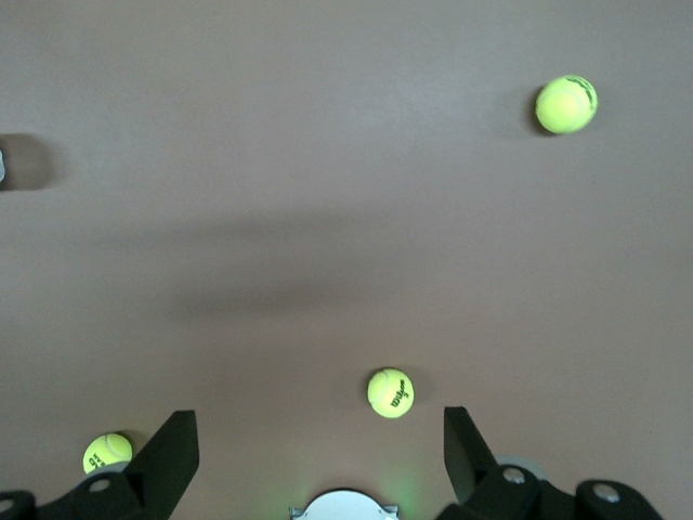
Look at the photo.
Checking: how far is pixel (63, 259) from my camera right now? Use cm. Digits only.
61.4

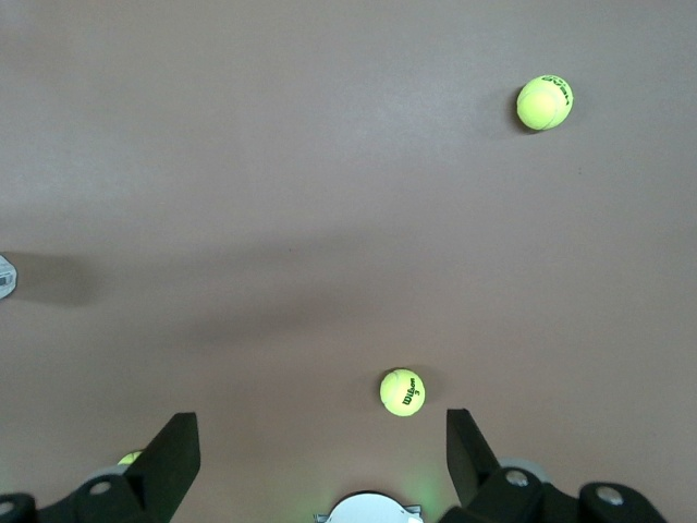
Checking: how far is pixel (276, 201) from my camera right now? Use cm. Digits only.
61.7

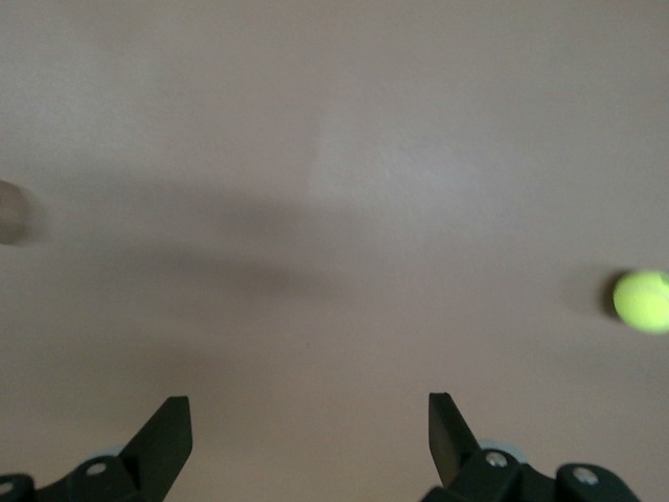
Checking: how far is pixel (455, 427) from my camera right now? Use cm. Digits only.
12.2

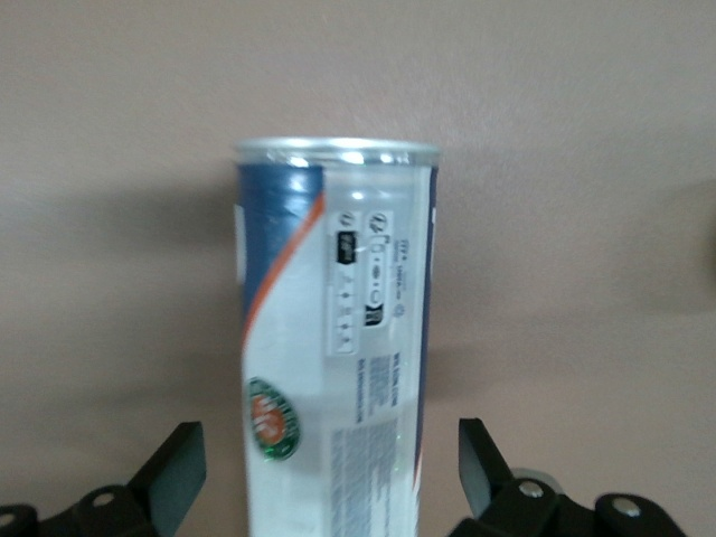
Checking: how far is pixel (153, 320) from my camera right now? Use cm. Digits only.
20.9

